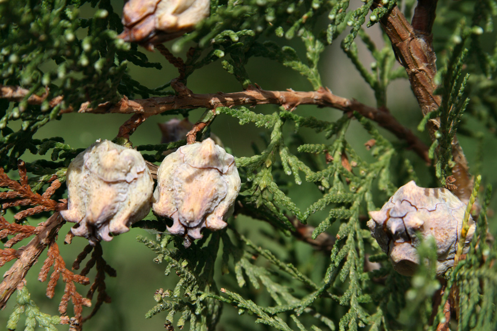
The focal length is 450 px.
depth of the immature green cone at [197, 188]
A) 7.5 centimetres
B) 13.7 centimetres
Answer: A
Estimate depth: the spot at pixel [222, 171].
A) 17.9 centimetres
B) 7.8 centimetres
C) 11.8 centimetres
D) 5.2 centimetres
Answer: B
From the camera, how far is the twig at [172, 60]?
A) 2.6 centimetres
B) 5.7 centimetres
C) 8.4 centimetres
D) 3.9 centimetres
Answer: C
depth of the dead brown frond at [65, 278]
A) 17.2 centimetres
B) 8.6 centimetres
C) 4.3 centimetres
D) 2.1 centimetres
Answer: B
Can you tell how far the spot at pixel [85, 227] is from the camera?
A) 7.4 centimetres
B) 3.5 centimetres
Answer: A
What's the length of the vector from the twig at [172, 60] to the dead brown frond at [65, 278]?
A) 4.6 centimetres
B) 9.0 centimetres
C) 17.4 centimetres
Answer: A
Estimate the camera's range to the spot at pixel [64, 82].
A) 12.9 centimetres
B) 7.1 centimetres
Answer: B
